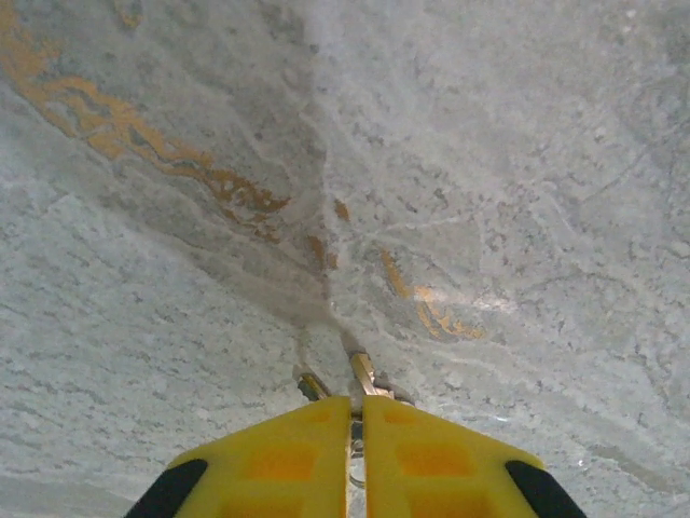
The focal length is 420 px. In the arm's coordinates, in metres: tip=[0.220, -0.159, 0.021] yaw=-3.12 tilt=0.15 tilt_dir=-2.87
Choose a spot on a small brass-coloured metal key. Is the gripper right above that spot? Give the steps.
Small brass-coloured metal key: pixel (361, 371)
Spot straight below the gripper: (346, 390)
Offset right in the picture ≈ 0.004 m
Offset up in the picture ≈ 0.005 m
Picture right, in the arm's axes = (cos(yaw), sin(yaw)) = (cos(-3.12), sin(-3.12)) = (-1.000, -0.022)
Picture up, in the arm's axes = (-sin(yaw), cos(yaw)) = (0.022, -1.000)
Move = offset right × picture right + offset up × picture up = 0.004 × (-1.000, -0.022) + 0.005 × (0.022, -1.000) = (-0.004, -0.005) m
Goal = tip + move = (0.220, -0.159) + (-0.004, -0.005) = (0.216, -0.164) m
Distance to move = √((-0.004)² + (-0.005)²) = 0.006 m
Lined up (within 0.02 m)? 0.006 < 0.02, so yes
